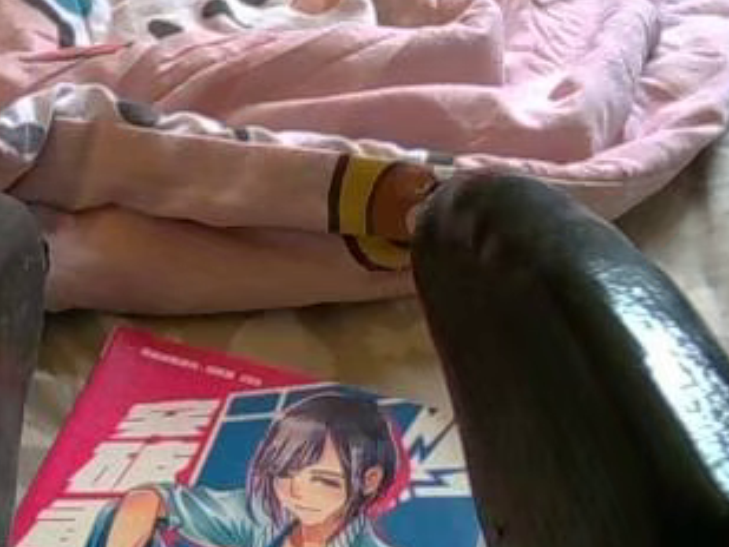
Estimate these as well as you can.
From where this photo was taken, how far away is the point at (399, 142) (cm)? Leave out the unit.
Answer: 39.5
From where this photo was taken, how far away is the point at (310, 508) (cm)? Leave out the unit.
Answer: 31.7
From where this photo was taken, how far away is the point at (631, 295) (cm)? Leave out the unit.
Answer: 7.0
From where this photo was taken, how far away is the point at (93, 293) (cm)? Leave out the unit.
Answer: 35.8
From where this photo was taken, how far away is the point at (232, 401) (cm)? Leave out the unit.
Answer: 34.3
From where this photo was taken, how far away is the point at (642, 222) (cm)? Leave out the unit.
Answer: 44.6
